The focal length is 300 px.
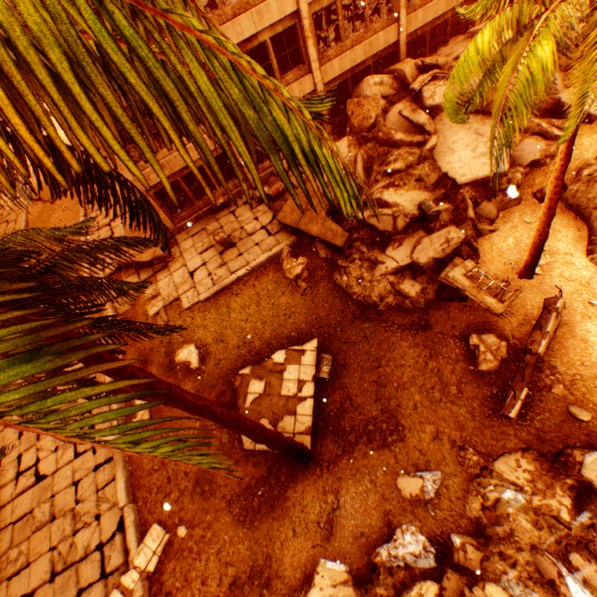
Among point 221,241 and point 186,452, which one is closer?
point 186,452

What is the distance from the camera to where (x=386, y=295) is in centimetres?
1127

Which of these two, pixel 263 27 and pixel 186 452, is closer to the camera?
pixel 186 452

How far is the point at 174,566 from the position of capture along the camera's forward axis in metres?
8.65

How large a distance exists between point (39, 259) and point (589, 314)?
1342cm

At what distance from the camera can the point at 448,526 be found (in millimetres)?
7125

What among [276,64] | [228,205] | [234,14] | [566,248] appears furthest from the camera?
[228,205]

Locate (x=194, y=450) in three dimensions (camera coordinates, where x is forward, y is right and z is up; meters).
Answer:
(2.74, -0.95, -1.39)

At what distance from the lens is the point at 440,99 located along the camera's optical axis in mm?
13438

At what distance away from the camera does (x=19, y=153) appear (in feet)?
9.74

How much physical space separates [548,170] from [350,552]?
49.6 feet

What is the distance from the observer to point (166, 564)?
8734mm

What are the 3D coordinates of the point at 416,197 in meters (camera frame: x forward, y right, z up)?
(12.32, 4.87, 4.18)

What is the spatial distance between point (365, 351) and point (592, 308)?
657 centimetres

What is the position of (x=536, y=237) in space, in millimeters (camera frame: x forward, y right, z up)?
(8758, 6993, 1793)

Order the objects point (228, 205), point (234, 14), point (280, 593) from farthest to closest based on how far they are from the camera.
point (228, 205) → point (234, 14) → point (280, 593)

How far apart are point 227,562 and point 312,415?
4.48 m

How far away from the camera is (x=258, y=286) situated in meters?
12.7

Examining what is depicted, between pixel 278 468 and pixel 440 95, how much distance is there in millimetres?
16583

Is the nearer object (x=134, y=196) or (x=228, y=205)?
(x=134, y=196)

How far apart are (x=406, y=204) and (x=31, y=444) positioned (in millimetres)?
18150

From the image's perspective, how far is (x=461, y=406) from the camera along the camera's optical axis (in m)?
8.59

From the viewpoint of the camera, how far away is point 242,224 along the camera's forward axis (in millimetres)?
15023
